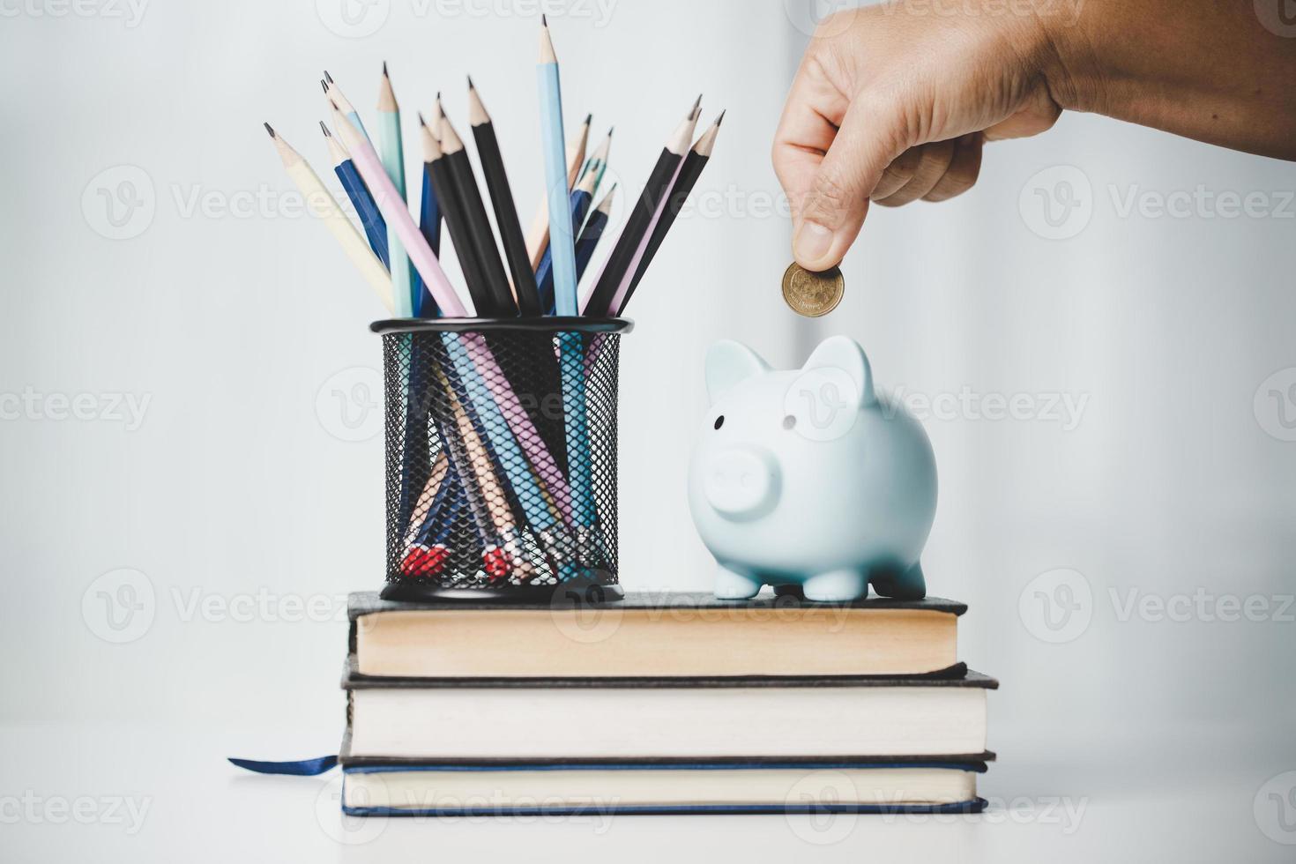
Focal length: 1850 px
Please compute the straight-line distance between the blue pencil at column 567, row 292 and the light blue piggy bank at column 810, row 478. -> about 0.110 metres
How far away from the viewer does the pencil at column 556, row 176 sit? -> about 0.658 metres
Are the camera and the black pencil at column 502, row 204 separated by more than 0.82 metres? -> no
i need the depth for the black mesh pencil holder -> about 0.642 metres
Give the depth of the blue pencil at column 567, row 292 relative to the camera. -> about 0.654 metres
depth from camera for the pink pencil at column 400, row 221 -> about 0.639 metres
the light blue piggy bank further than 0.3 metres from cam -> yes
